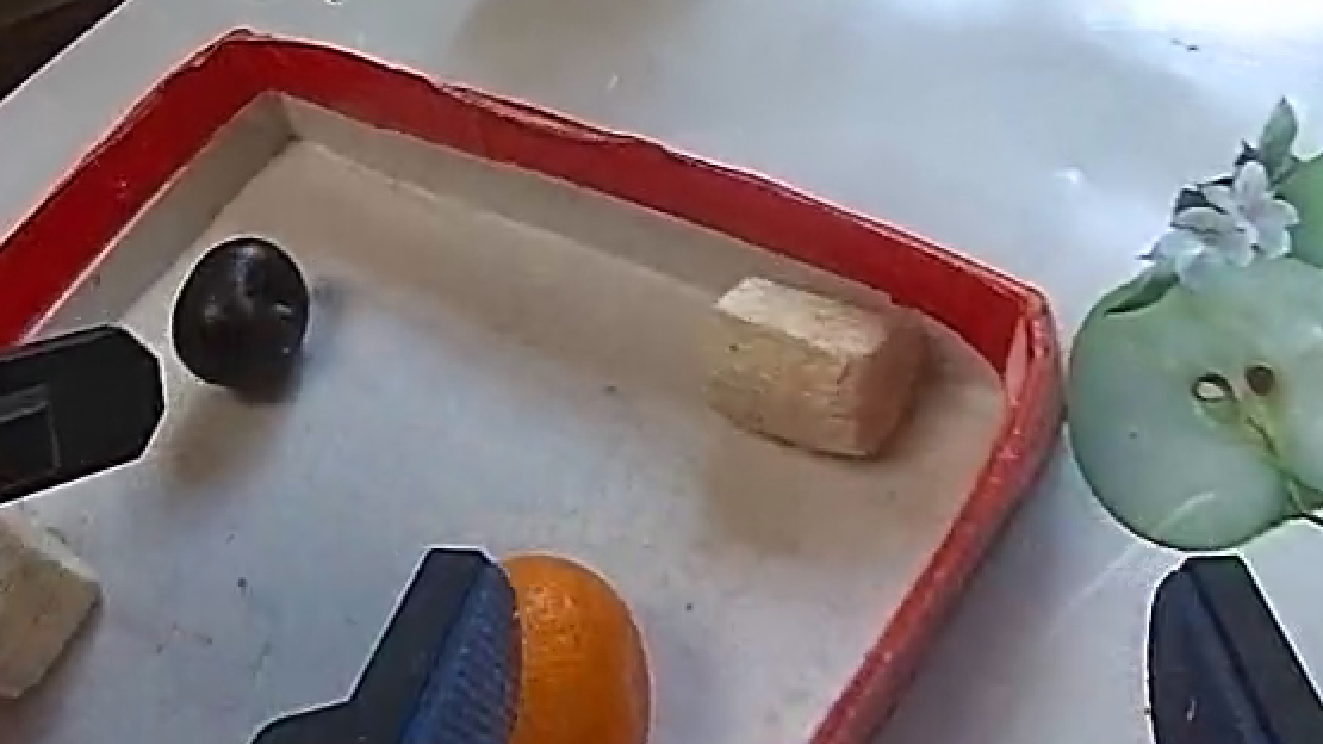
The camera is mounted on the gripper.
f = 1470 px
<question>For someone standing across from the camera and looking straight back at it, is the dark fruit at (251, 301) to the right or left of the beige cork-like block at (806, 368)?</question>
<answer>right</answer>
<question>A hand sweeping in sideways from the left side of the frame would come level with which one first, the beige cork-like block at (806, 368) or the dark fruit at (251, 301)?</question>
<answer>the dark fruit</answer>
